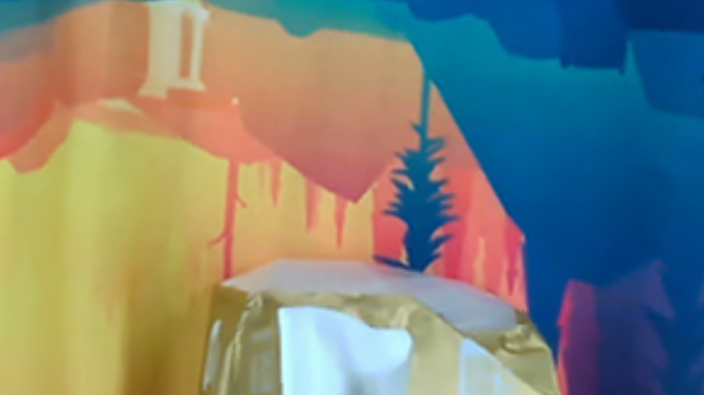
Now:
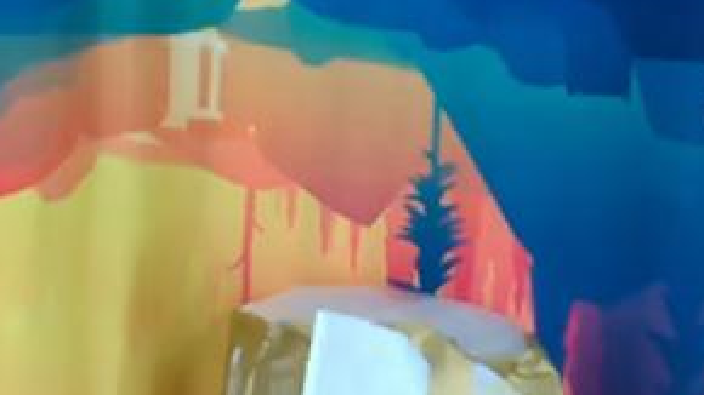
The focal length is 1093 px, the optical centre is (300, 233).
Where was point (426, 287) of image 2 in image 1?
[414, 264]
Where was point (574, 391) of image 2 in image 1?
[567, 372]
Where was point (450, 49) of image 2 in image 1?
[440, 19]
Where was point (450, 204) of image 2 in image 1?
[439, 179]
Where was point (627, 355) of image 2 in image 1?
[623, 336]
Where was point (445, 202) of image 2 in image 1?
[434, 177]
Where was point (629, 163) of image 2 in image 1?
[625, 138]
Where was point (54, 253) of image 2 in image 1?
[29, 225]
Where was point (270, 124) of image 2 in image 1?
[254, 95]
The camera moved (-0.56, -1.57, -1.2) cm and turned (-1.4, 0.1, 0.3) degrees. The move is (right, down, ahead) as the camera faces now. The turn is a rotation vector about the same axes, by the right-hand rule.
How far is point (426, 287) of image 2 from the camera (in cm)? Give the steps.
Match in image 1: (414, 264)
Lens distortion: small
With the camera's turn undone = (414, 264) rotated by (1.4, -0.1, -0.3) degrees = (412, 237)
Shift in y = 237 - 287 = -50 px
Pixels from centre = 237 - 233 = 4 px
Depth = (focal length * move down - pixels from centre * move ahead) / shift = (1093 * (-1.57) - 4 * (-1.2)) / (-50) = (-1716.01 - (-4.8)) / (-50) = -1711.21 / (-50) = 34.2 cm
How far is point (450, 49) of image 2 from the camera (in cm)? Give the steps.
Match in image 1: (440, 19)
Lens distortion: small
With the camera's turn undone = (440, 19) rotated by (1.4, -0.1, -0.3) degrees = (438, -10)
Shift in y = -10 - 49 = -59 px
Pixels from centre = -10 - 233 = -243 px
Depth = (focal length * move down - pixels from centre * move ahead) / shift = (1093 * (-1.57) - (-243) * (-1.2)) / (-59) = (-1716.01 - 291.6) / (-59) = -2007.61 / (-59) = 34.0 cm
